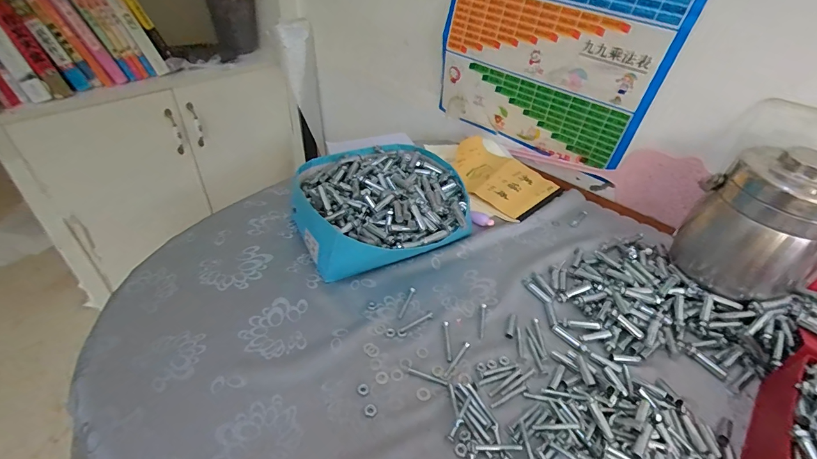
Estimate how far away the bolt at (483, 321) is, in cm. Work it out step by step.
Edges: (483, 303), (481, 338)
Real size ≈ 5.1 cm
Size in pixels = √((483 − 481)² + (338 − 303)²) = 35 px
Focal length ≈ 380 px
Distance = focal length × real size ÷ size in pixels = 380 × 5.1 ÷ 35 = 55.4 cm
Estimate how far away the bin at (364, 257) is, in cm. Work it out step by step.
Edges: (295, 226), (458, 175)
Real size ≈ 30.0 cm
Size in pixels = √((458 − 295)² + (226 − 175)²) = 171 px
Distance = focal length × real size ÷ size in pixels = 380 × 30.0 ÷ 171 = 66.7 cm
